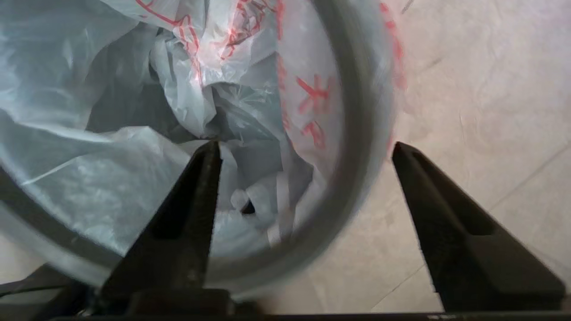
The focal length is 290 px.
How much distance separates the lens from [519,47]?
13.14 inches

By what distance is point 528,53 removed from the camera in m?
0.334

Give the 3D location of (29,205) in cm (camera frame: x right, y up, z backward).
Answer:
(-16.1, -2.7, -17.7)

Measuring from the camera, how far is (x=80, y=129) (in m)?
0.185

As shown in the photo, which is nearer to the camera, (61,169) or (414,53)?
(61,169)

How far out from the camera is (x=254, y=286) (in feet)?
0.509

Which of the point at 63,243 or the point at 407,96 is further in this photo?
the point at 407,96

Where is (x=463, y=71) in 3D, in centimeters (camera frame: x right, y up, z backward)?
(22.2, 11.4, -36.0)

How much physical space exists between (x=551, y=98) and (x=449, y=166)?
0.142 metres

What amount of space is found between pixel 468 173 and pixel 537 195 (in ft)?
0.370

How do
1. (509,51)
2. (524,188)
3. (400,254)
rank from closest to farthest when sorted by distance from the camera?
(509,51) → (524,188) → (400,254)

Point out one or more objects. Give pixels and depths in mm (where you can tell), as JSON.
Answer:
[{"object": "hoop", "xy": [357, 133]}, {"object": "new bag", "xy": [88, 170], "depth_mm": 188}]

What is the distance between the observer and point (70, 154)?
18.3 cm

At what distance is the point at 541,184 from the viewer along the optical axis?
1.389 ft

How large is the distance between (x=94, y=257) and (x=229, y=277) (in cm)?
9.2

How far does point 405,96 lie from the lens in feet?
1.281

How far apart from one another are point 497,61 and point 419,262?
0.354 meters

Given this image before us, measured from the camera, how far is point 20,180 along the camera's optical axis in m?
0.175
